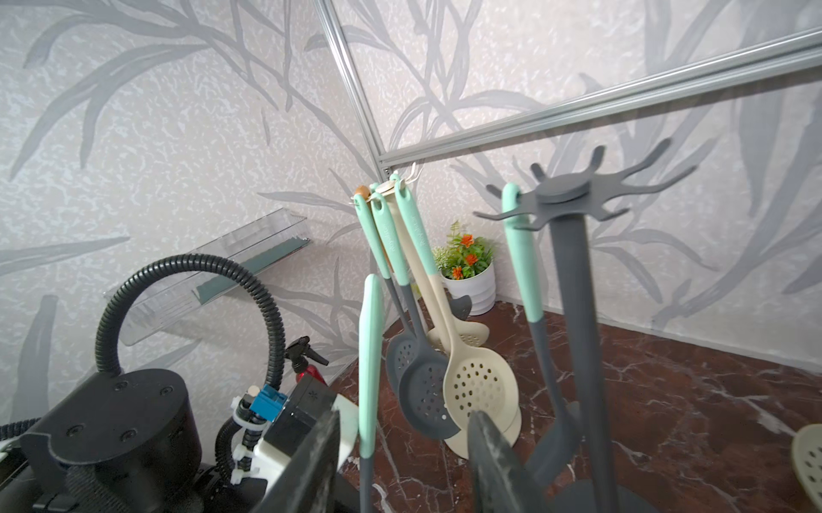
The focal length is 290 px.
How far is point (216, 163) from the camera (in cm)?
60.0
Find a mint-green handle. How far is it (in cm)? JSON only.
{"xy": [369, 415], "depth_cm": 17.0}
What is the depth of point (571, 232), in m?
0.160
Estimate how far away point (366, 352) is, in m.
0.158
